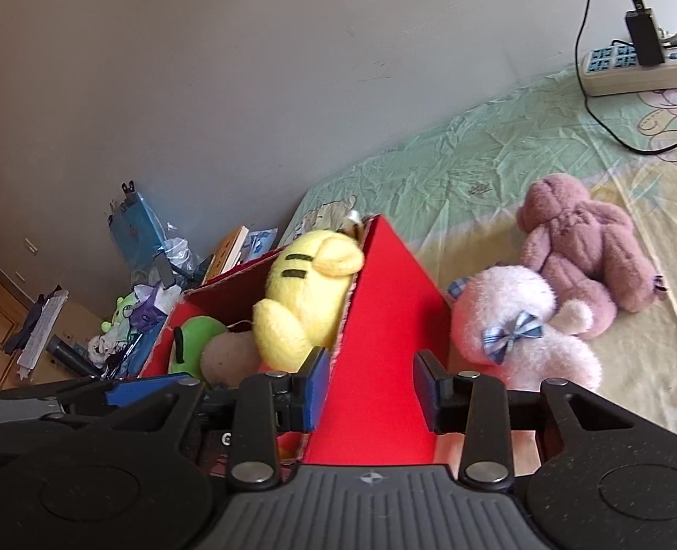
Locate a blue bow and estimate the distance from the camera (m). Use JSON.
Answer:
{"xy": [516, 327], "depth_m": 0.241}

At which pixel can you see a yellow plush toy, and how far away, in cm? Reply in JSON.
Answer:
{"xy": [306, 285], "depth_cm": 24.2}

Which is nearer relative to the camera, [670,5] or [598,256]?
[598,256]

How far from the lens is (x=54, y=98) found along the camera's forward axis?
0.795m

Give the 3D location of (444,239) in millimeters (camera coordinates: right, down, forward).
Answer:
(118, -39, 435)

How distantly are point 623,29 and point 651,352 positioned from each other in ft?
1.730

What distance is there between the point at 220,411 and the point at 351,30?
2.085 ft

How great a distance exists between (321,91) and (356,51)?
0.103 m

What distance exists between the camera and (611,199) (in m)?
0.305

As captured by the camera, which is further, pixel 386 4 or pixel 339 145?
pixel 339 145

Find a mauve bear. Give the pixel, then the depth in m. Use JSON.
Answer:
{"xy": [580, 242], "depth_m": 0.258}

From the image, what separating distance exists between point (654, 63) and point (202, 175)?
893 millimetres

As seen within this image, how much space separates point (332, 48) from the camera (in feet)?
1.939

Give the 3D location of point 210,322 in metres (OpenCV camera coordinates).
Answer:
(-0.138, 0.052, 0.416)

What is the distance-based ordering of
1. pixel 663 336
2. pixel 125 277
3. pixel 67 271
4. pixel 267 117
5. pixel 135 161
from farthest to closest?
pixel 67 271 > pixel 125 277 > pixel 135 161 > pixel 267 117 > pixel 663 336

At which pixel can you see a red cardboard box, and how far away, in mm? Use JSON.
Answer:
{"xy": [387, 339], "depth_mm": 260}

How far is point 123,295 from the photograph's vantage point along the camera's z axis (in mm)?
1442

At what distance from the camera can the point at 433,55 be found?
556 mm

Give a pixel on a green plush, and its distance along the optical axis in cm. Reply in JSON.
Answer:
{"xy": [191, 339], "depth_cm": 38.5}

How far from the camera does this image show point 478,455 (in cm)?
6.0

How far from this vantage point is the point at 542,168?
39.9 centimetres

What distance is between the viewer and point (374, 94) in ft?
2.084
